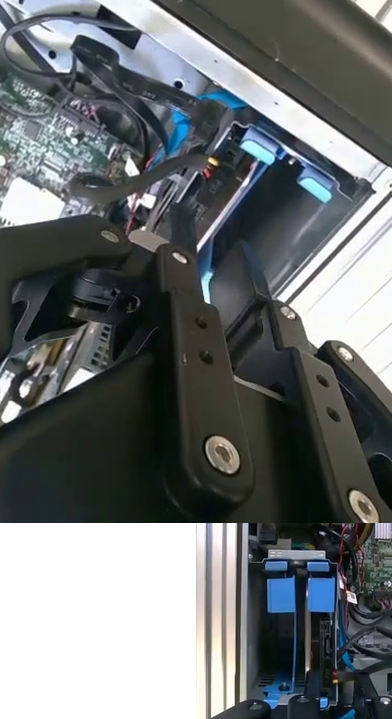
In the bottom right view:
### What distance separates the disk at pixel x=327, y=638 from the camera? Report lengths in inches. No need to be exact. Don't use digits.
nine inches

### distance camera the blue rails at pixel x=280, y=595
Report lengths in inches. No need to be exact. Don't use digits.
nine inches

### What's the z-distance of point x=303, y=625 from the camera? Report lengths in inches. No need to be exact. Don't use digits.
ten inches

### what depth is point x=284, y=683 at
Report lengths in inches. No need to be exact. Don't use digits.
ten inches

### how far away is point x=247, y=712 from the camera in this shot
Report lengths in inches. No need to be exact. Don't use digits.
four inches

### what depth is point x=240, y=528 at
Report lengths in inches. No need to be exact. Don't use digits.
eight inches

